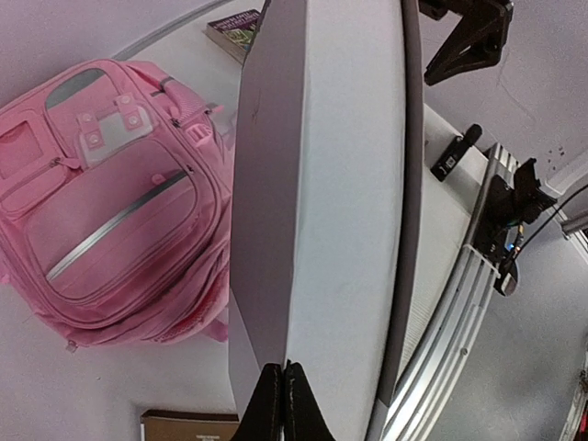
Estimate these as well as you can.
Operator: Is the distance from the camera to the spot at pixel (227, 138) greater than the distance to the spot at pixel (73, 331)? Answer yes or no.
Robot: Yes
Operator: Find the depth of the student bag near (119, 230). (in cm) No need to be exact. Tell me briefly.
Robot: 31 centimeters from the camera.
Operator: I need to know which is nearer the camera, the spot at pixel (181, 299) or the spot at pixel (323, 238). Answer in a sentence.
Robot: That's the spot at pixel (323, 238).
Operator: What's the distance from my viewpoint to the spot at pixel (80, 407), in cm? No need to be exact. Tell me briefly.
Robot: About 29 centimeters from the camera.
